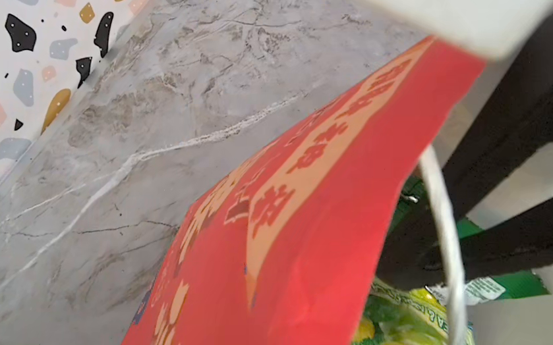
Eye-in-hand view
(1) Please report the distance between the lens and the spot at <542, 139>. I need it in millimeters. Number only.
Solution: 102
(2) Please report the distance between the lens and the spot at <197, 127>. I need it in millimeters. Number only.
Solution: 464
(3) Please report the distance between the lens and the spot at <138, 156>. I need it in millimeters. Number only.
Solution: 454
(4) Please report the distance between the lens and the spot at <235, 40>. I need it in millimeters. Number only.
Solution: 523
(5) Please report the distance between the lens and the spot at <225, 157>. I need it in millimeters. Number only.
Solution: 439
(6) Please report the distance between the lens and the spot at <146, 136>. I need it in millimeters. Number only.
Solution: 467
